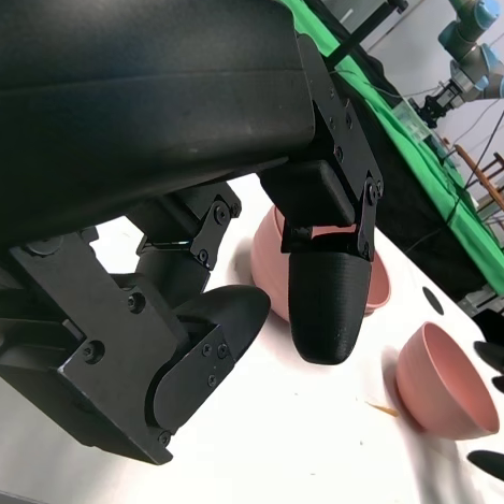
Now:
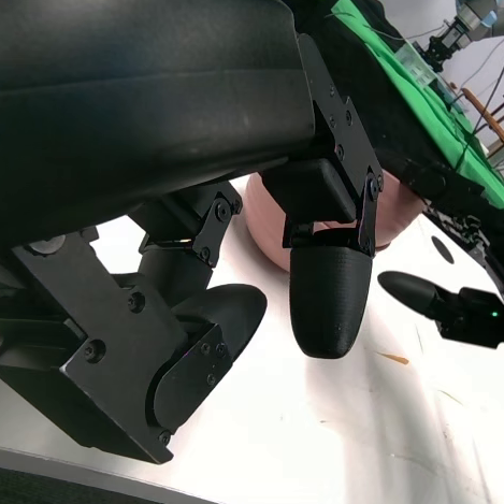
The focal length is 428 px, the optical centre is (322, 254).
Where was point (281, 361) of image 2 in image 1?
[275, 408]
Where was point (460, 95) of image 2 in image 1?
[453, 150]
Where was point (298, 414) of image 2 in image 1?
[290, 464]
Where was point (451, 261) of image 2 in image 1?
[441, 312]
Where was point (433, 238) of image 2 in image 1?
[424, 288]
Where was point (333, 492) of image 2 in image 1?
out of view
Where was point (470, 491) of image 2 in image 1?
out of view
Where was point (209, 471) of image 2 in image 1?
out of view
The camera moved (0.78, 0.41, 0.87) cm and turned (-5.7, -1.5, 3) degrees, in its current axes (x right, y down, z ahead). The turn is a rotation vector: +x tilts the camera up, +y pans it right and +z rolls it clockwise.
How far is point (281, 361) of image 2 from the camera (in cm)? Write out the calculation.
Match in image 1: (275, 408)
Lens distortion: small
Corrected for the turn = (275, 408) rotated by (5.7, 1.5, -3) degrees = (294, 363)
Shift in x = 294 - 281 = 13 px
Pixels from centre = 294 - 322 = -28 px
Depth = (focal length * move right - pixels from centre * move ahead) / shift = (428 * 0.78 - (-28) * 0.87) / 13 = (333.84 - (-24.36)) / 13 = 358.2 / 13 = 27.6 cm
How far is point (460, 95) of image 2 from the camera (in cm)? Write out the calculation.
Match in image 1: (453, 150)
Lens distortion: small
Corrected for the turn = (453, 150) rotated by (5.7, 1.5, -3) degrees = (463, 95)
Shift in x = 463 - 460 = 3 px, too small to triangulate
Depth by eye ≈ 142.8 cm
